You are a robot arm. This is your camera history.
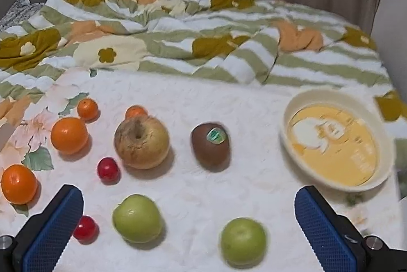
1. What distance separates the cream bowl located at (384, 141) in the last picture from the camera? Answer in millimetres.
315
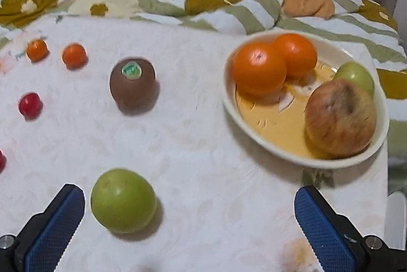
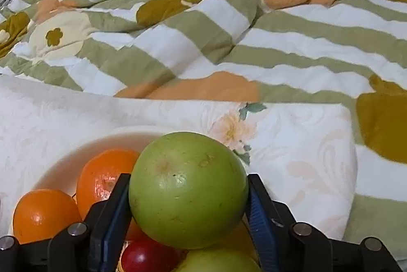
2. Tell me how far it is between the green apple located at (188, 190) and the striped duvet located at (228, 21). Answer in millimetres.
486
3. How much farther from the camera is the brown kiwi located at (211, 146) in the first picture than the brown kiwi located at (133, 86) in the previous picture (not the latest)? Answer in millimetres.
60
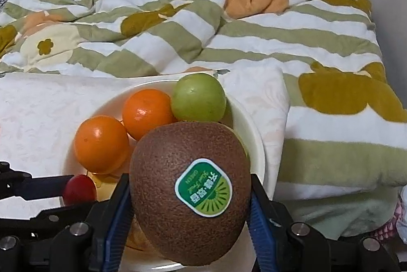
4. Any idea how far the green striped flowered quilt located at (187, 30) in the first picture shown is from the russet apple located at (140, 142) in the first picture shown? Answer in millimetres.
724
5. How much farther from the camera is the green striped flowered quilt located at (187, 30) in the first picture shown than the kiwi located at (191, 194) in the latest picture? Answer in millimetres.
842
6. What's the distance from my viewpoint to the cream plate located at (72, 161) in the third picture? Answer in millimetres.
172
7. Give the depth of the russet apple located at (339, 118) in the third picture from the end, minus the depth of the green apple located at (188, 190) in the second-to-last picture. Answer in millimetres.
94
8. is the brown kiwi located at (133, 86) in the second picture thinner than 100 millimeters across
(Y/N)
Y
